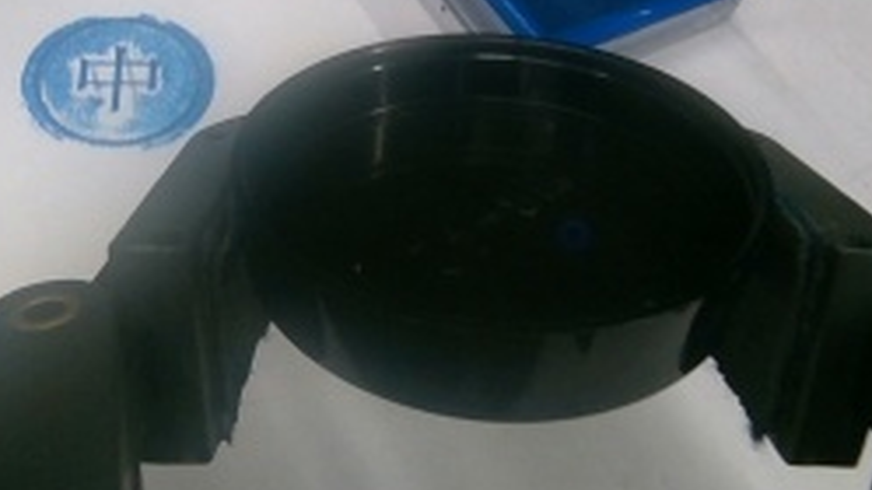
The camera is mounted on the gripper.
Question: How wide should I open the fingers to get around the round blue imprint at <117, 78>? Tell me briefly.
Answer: Around 0.044 m across.

